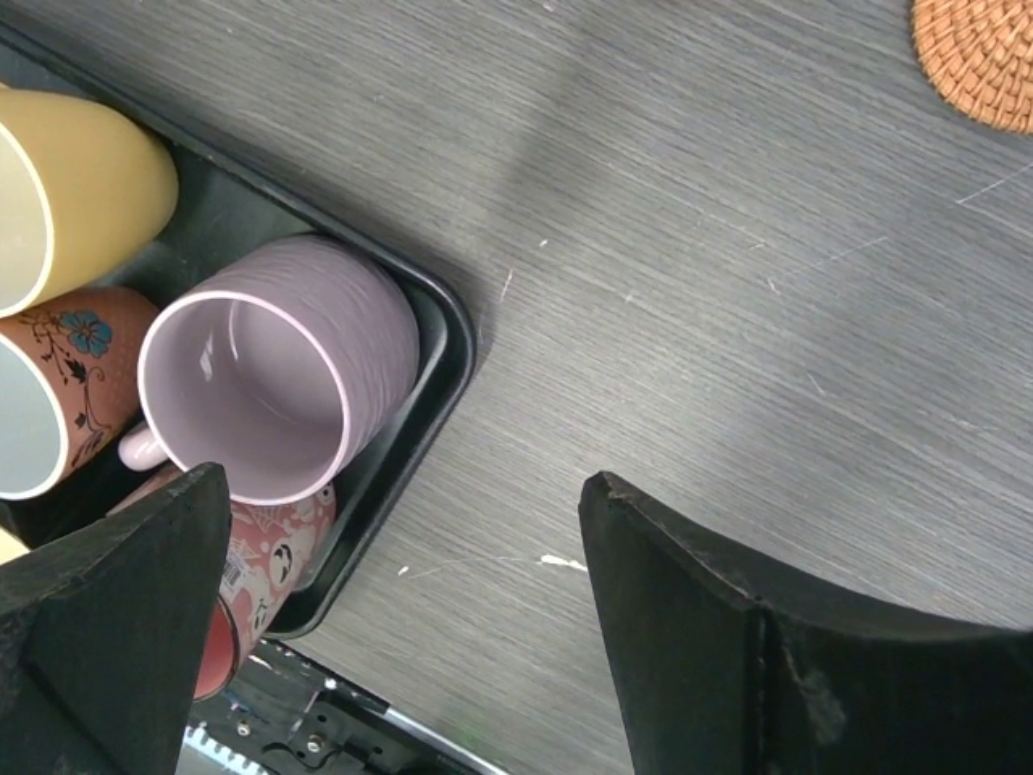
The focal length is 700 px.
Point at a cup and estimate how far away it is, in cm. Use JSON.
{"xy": [276, 372], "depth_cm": 34.9}
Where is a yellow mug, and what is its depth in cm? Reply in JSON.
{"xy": [20, 186], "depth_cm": 25.3}
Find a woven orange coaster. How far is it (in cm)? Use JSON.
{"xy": [1012, 52], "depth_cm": 23.5}
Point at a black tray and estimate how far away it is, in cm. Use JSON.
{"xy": [238, 210], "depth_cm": 33.2}
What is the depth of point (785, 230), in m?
0.279
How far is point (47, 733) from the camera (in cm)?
7.6
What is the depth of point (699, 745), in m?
0.088
